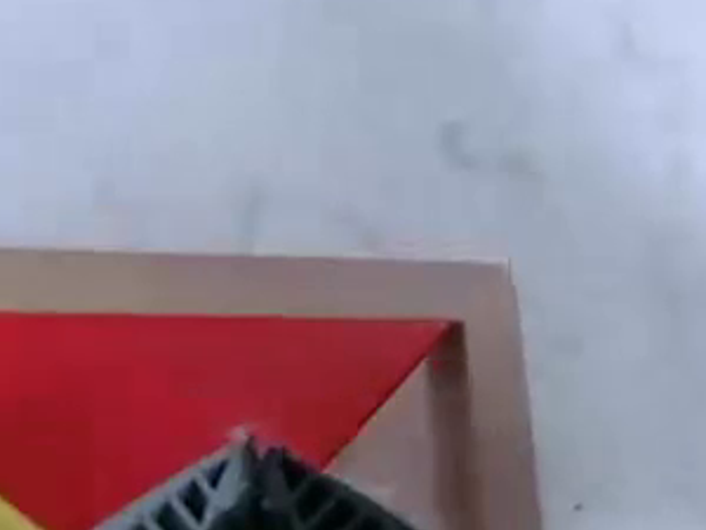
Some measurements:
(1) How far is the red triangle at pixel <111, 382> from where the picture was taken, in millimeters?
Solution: 151 millimetres.
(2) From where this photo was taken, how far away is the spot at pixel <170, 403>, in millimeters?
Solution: 152 millimetres.
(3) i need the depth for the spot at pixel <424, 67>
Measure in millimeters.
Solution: 190 millimetres.
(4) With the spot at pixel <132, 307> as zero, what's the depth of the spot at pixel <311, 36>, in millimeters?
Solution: 31 millimetres.
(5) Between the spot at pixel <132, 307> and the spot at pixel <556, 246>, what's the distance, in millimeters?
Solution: 75 millimetres.
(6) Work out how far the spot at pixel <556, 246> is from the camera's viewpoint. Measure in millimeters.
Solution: 185 millimetres.
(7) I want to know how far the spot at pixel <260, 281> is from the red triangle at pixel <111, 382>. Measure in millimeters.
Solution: 27 millimetres.
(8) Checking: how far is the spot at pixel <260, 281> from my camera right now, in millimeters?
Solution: 161 millimetres.
